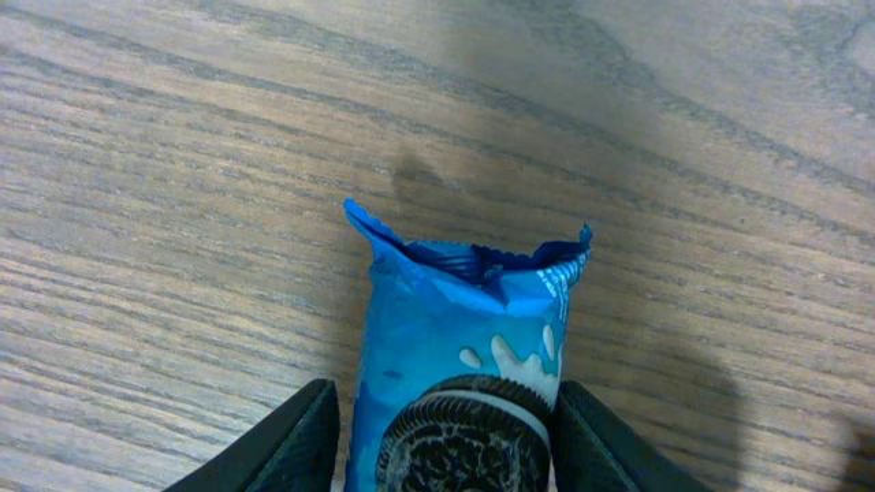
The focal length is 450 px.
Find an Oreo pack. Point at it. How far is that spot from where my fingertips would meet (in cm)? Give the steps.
Where the fingertips would meet: at (436, 404), depth ≈ 9.5 cm
Oreo pack: at (466, 321), depth ≈ 8.3 cm
Forward = object depth - fingertip depth = 8.3 - 9.5 = -1.2 cm
Right of the fingertips ≈ 0.6 cm
Down from the fingertips ≈ -2.0 cm
Total distance = √(forward² + right² + down²) = √((-1.2)² + 0.6² + (-2.0)²) = 2.4 cm
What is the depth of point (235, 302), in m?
0.122
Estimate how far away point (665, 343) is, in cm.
11.8
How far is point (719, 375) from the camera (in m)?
0.117
